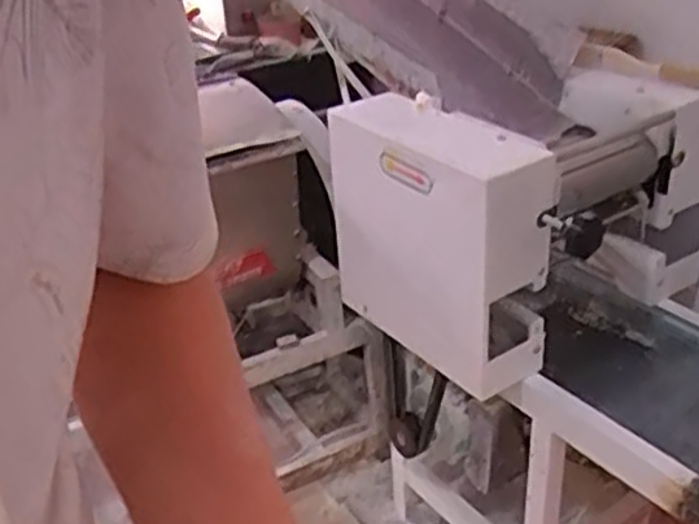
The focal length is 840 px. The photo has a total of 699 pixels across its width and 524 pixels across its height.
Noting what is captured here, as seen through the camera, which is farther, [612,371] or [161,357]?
[612,371]

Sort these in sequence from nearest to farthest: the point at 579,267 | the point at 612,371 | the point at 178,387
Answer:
the point at 178,387, the point at 612,371, the point at 579,267

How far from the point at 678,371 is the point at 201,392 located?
119.8cm

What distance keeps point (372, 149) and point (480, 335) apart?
1.030 feet

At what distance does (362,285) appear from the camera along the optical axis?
1398 mm

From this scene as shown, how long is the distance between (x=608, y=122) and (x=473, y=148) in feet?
0.823

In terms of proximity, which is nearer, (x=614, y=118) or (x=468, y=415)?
(x=614, y=118)

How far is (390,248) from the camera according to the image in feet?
4.184

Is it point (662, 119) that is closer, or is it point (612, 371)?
point (662, 119)

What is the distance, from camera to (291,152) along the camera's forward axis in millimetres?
1618

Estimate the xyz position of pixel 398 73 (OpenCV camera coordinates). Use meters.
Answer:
(0.077, -0.296, 1.323)

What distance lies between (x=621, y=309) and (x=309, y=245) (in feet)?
2.101

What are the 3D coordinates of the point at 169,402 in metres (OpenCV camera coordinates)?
(-0.084, 0.066, 0.397)

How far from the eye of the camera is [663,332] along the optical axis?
143.2 cm

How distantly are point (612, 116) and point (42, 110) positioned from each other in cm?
115.5

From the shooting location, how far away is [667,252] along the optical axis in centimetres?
136.7

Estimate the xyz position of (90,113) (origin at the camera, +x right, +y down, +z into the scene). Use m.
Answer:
(-0.088, -0.050, 0.288)

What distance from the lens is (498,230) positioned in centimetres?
119.7

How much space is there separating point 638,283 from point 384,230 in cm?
46.5

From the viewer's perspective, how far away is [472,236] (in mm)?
1105

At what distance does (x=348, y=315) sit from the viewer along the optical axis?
68.36 inches

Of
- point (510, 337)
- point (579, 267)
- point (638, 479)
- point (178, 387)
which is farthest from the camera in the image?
point (579, 267)

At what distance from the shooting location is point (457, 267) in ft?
3.789
